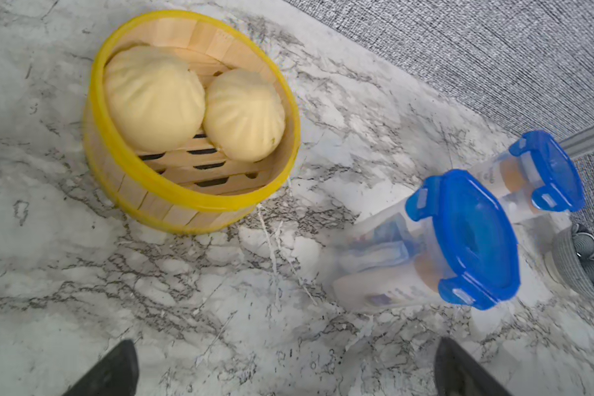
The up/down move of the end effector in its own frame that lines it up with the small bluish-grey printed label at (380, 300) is 4.9 in down.
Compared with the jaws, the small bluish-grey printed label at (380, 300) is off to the right.
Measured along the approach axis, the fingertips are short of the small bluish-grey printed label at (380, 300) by 5.2 in.
